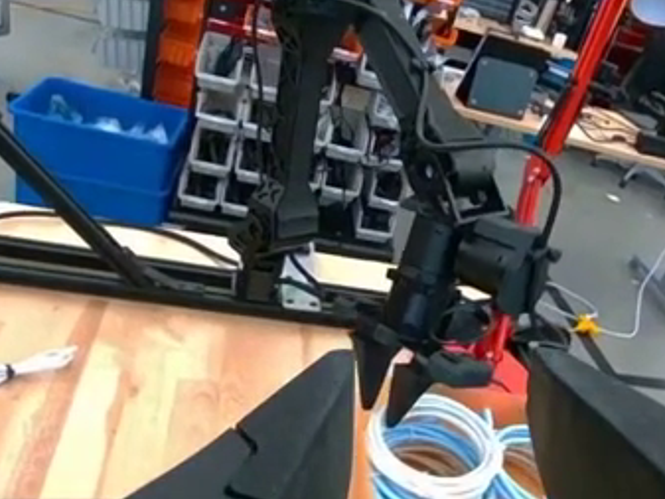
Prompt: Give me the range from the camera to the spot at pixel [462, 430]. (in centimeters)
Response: 64.1

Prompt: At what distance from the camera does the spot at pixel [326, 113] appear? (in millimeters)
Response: 2508

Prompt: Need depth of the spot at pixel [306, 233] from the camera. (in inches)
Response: 31.0

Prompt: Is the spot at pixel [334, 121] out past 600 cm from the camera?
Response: no

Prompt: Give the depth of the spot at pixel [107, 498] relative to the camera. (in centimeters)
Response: 55.5

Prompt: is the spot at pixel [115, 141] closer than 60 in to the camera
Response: no

